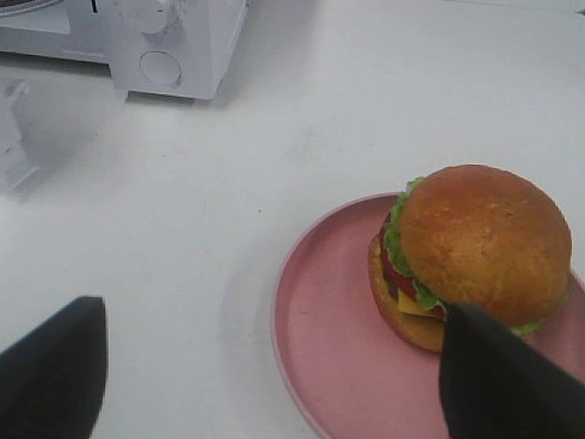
1. Give me the range from the camera to the pink plate at (340, 375).
~14.6 inches
2. Which of the two, the burger at (472, 257) or the spot at (121, 269), is further from the camera?
The spot at (121, 269)
3. From where the camera stands, is the spot at (60, 263) or the spot at (528, 6) closer?
The spot at (60, 263)
4. So how far is the pink plate at (340, 375) from the spot at (435, 310)?
~3.0 inches
5. Quick one: depth of the spot at (488, 351)?
~4.1 inches
